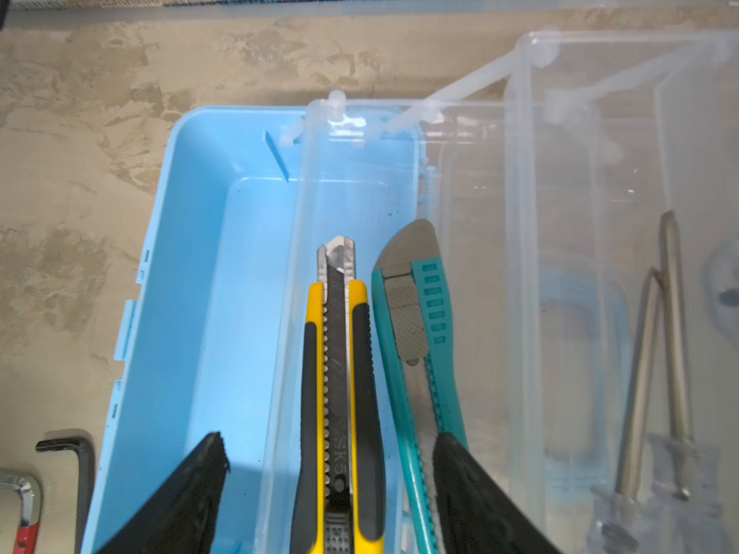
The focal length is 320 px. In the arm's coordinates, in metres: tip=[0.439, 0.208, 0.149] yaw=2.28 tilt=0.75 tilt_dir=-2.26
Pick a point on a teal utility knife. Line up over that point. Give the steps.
Teal utility knife: at (419, 340)
Where the gripper would land: (333, 442)
Gap right in the picture ≈ 0.035 m
Gap up in the picture ≈ 0.035 m
Picture right, in the arm's axes = (cos(yaw), sin(yaw)) = (cos(2.28), sin(2.28)) = (-0.651, 0.759)
Picture up, in the arm's axes = (-sin(yaw), cos(yaw)) = (-0.759, -0.651)
Move = gap right × picture right + gap up × picture up = 0.035 × (-0.651, 0.759) + 0.035 × (-0.759, -0.651) = (-0.049, 0.004) m
Target = tip + move = (0.439, 0.208) + (-0.049, 0.004) = (0.390, 0.212) m
Distance to move = √((-0.049)² + 0.004²) = 0.049 m
Lined up already (within 0.02 m)? 0.049 ≥ 0.02, so no
